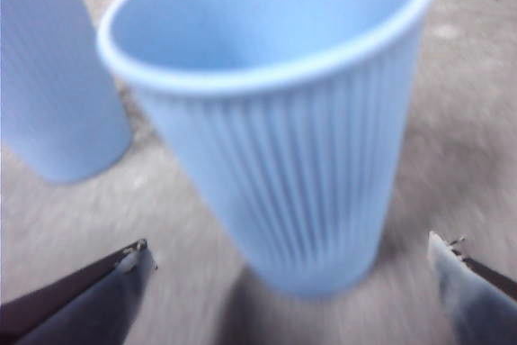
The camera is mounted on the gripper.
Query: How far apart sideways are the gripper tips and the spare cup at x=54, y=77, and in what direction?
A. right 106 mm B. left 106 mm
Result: B.
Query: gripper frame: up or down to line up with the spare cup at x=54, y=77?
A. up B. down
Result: A.
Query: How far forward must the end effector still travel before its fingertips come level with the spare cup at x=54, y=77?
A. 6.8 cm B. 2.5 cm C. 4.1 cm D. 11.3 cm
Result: A.
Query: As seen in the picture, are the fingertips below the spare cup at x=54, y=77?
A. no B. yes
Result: B.
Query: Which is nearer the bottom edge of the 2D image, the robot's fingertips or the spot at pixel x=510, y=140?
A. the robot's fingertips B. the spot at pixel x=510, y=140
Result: A.
